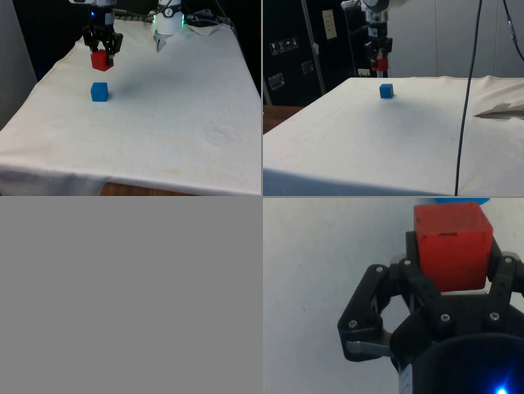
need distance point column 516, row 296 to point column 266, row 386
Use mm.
Approximately 429mm.
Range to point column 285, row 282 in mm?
450mm from the camera.
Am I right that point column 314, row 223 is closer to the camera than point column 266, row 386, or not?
Yes.
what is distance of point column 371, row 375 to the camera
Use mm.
558mm, roughly.
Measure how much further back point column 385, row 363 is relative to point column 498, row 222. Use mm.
The gap is 141mm.
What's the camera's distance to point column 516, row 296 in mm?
Point column 516, row 296 sits about 468mm away.
